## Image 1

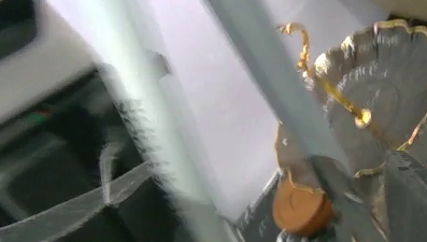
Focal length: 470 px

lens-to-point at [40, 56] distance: 0.159 m
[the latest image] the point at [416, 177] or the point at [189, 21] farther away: the point at [189, 21]
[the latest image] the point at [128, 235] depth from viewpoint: 0.105 m
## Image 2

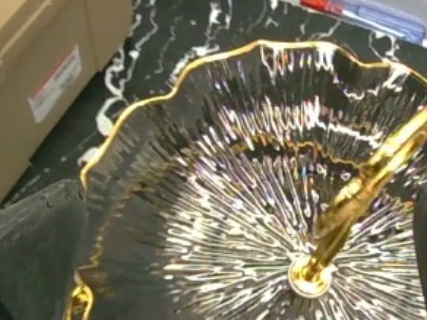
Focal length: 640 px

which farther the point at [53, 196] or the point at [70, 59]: the point at [70, 59]
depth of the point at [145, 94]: 0.530 m
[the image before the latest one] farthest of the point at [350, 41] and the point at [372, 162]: the point at [350, 41]
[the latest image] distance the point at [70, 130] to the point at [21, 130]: 0.085 m
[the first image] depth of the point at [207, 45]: 0.789 m
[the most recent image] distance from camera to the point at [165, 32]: 0.553 m
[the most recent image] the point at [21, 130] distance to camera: 0.430 m
